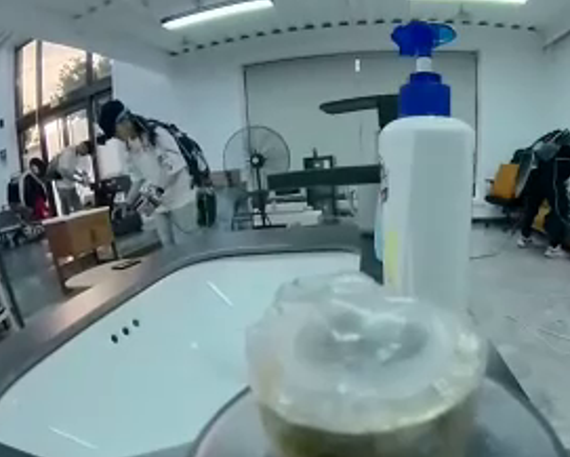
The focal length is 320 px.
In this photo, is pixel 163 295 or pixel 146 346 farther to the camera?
pixel 163 295

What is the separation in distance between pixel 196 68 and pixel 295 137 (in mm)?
2016

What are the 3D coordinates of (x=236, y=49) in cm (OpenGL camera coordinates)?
(-85.4, 279.2, -500.9)

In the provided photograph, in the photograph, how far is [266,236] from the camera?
26.04 inches

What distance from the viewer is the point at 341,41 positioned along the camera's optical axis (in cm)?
451.2

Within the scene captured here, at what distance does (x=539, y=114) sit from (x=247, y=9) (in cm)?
414.9

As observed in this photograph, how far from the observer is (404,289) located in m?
0.158

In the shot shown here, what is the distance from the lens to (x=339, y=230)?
64.6cm

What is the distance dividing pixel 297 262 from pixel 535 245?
3.572 metres

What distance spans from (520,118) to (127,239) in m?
5.875

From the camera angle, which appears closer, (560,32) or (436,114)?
(436,114)

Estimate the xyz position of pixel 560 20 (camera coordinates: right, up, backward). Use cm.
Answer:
(326.8, 300.1, -290.0)

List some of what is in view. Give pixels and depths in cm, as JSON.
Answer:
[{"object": "bottle", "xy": [428, 205], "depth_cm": 14.3}]

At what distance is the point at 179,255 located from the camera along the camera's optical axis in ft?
1.941

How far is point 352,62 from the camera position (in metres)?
4.605

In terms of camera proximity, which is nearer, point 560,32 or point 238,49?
point 560,32

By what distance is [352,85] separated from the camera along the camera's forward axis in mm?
4686

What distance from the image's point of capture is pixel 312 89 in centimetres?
488.9
